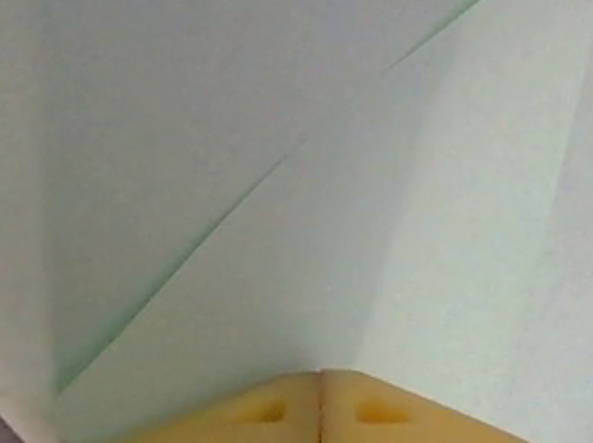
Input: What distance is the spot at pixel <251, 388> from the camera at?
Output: About 88 millimetres from the camera.
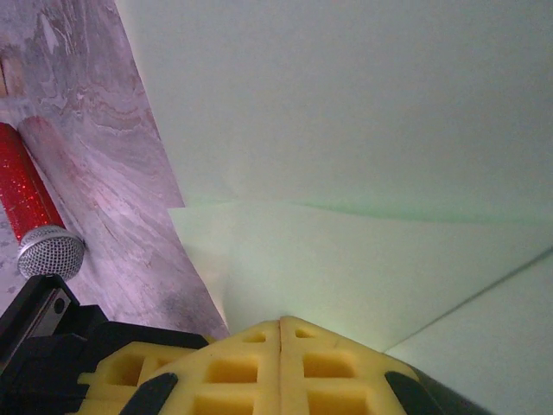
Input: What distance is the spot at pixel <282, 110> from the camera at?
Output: About 66 millimetres from the camera.
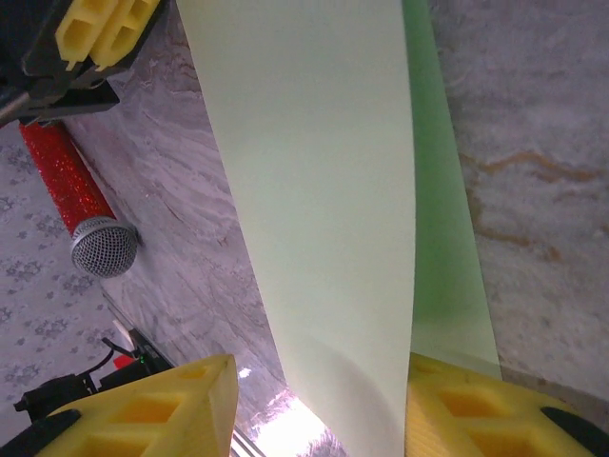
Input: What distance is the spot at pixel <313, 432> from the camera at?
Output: About 184 millimetres from the camera.
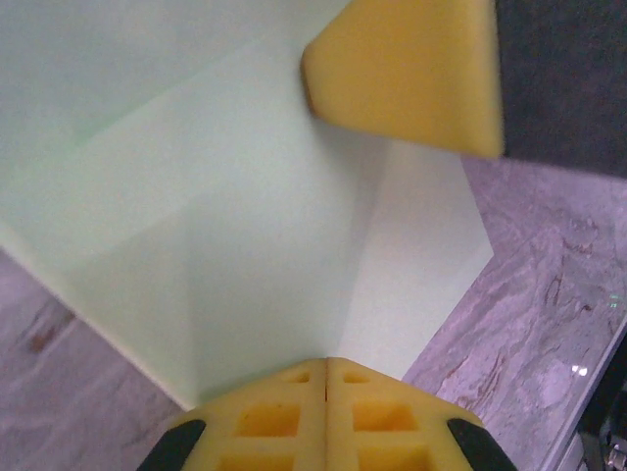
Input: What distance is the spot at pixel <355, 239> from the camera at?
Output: About 96 millimetres from the camera.
